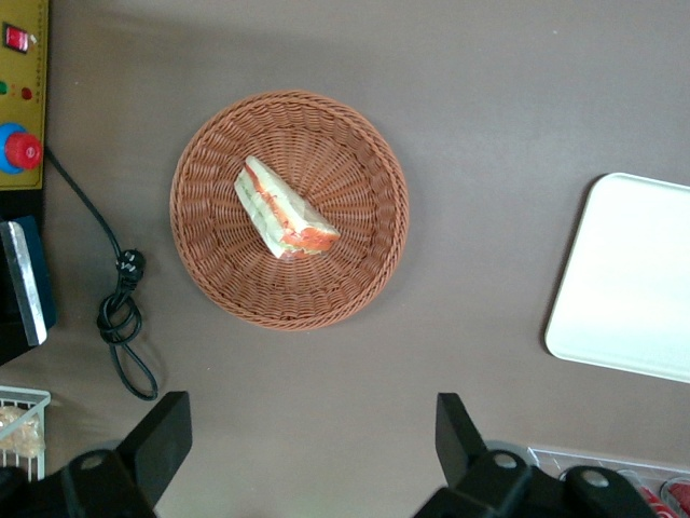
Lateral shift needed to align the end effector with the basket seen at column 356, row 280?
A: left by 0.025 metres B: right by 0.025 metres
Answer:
B
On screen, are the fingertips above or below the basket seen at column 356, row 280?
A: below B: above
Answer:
A
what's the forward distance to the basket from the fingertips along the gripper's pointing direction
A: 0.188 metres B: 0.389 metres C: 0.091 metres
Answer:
B
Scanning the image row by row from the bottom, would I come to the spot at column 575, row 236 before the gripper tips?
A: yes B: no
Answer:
B
